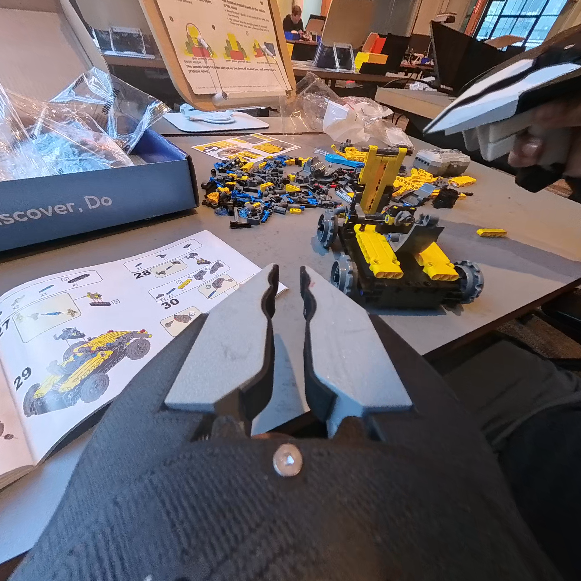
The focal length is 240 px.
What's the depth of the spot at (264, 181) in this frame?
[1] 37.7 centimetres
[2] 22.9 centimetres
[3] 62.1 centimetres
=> 1
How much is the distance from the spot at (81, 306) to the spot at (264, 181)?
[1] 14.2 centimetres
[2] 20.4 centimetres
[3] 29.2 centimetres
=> 3
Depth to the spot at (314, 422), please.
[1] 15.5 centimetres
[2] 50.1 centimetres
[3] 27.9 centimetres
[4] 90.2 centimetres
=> 1
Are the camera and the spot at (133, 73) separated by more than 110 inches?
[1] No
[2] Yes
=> 1
